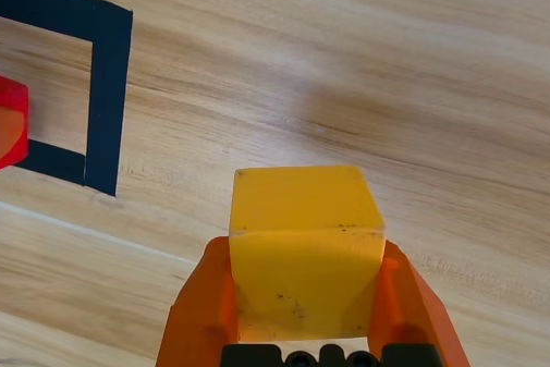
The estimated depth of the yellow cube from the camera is 12 centimetres.
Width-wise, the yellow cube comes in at 4 centimetres.
